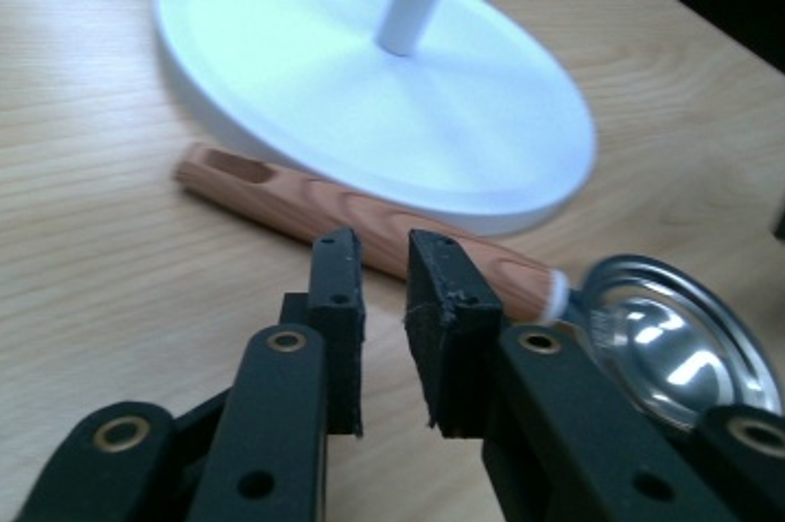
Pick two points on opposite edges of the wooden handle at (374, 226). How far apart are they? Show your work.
True size ~ 1.9 cm
Endpoints: (363, 257), (384, 201)
Apparent size = sqrt((384 - 363)**2 + (257 - 201)**2) = 60 px
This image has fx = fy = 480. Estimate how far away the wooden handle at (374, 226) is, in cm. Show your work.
Depth = focal length * true size / apparent size = 480 * 1.9 / 60 = 15.2 cm
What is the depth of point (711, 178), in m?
0.264
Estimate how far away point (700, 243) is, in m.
0.220
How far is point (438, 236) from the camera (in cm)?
9.9
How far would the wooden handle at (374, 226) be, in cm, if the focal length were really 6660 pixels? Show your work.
Depth = focal length * true size / apparent size = 6660 * 1.9 / 60 = 210.9 cm
